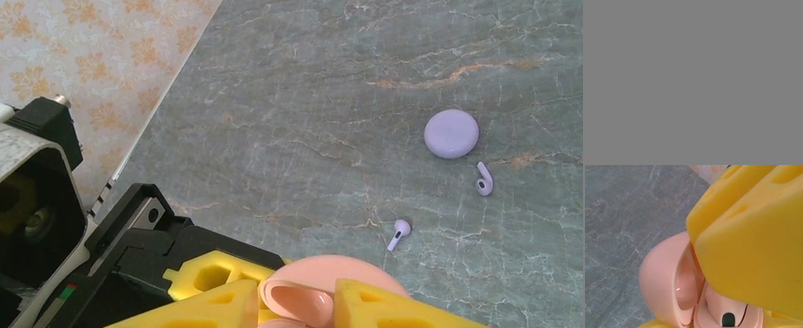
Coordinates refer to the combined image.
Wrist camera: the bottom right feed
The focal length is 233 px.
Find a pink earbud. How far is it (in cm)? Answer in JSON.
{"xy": [729, 312], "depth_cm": 6.3}
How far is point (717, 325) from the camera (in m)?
0.063
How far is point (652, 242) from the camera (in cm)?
43.2
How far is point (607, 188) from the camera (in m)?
0.477
